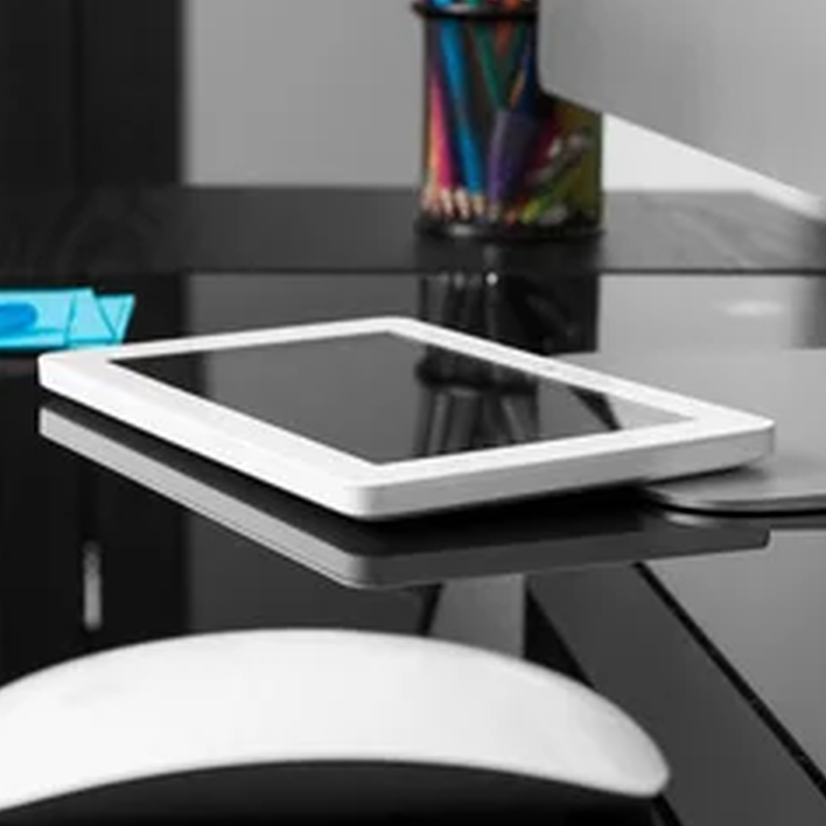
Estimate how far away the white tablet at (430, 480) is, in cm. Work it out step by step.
Opposite edges: (39, 361), (770, 448)
True span ≈ 21.7 cm
Apparent span = √((770 − 39)² + (448 − 361)²) = 736 px
Focal length ≈ 2350 px
Depth = focal length × true span ÷ apparent span = 2350 × 21.7 ÷ 736 = 69.3 cm
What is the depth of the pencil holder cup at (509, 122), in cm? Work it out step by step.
Opposite edges: (525, 6), (523, 238)
True span ≈ 12.5 cm
Apparent span = √((525 − 523)² + (238 − 6)²) = 232 px
Depth = focal length × true span ÷ apparent span = 2350 × 12.5 ÷ 232 = 126.6 cm
